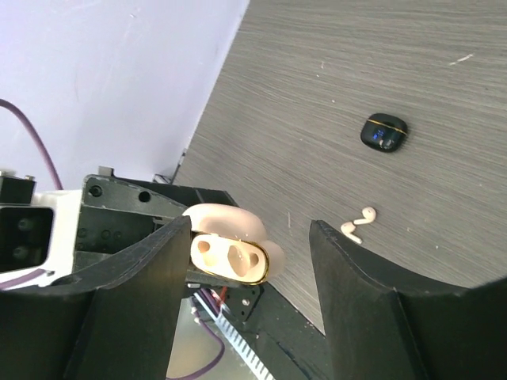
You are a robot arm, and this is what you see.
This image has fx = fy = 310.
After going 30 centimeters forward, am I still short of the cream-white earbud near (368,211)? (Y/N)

N

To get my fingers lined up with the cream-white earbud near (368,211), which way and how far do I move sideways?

Right: 14.3 centimeters

